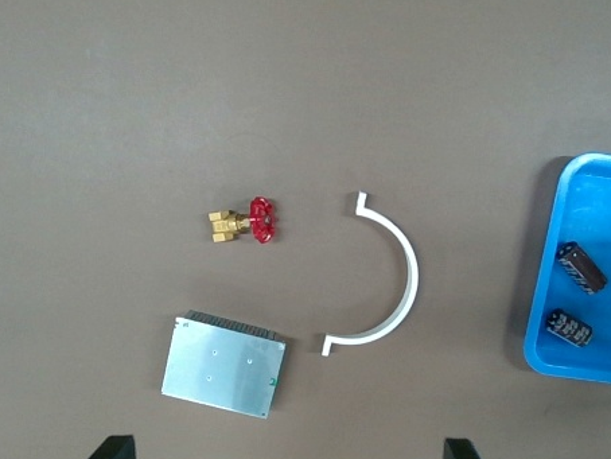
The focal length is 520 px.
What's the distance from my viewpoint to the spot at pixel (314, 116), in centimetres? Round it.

61 centimetres

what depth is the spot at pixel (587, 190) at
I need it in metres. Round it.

0.61 metres

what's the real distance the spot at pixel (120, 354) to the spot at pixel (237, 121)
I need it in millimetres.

318 millimetres

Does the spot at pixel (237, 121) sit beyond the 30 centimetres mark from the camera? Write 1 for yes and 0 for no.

1

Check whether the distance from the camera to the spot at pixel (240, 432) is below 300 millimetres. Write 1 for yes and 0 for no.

0

